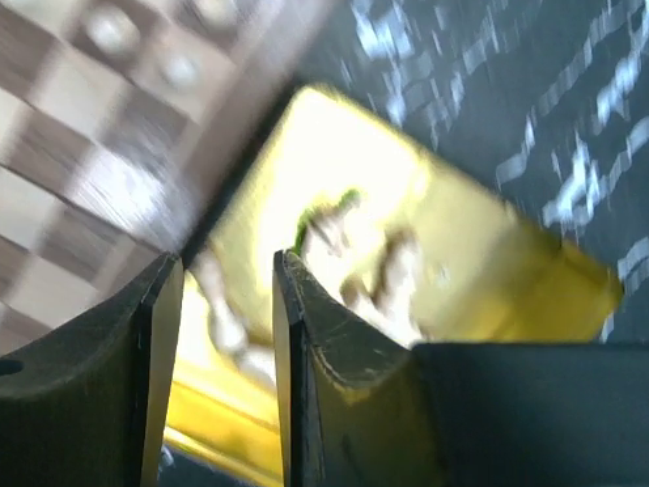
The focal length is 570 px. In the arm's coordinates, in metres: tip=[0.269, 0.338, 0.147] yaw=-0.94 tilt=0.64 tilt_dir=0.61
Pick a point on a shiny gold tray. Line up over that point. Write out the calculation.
Shiny gold tray: at (512, 287)
Spot straight below the gripper: (228, 189)
Gap right in the image ≈ 0.144 m
Gap up in the image ≈ -0.062 m
Image right, in the arm's axes = (cos(yaw), sin(yaw)) = (cos(-0.94), sin(-0.94)) = (0.590, -0.808)
Image up, in the arm's axes = (-sin(yaw), cos(yaw)) = (0.808, 0.590)
Move = gap right * image right + gap up * image up = 0.144 * (0.590, -0.808) + (-0.062) * (0.808, 0.590) = (0.035, -0.153) m
Target = tip + move = (0.269, 0.338) + (0.035, -0.153) = (0.304, 0.185) m
Length of the move = sqrt(0.035^2 + (-0.153)^2) = 0.157 m
Already lined up (within 0.02 m)? 0.157 >= 0.02, so no
